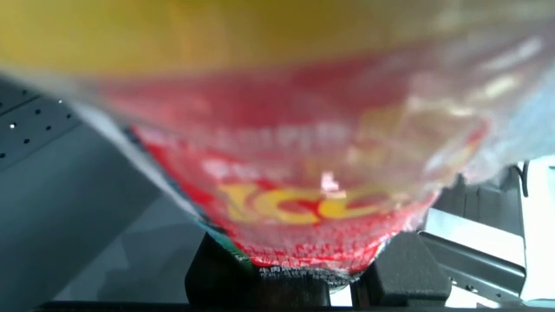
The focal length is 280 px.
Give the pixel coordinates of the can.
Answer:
[303, 173]

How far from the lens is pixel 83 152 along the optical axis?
1.026 feet
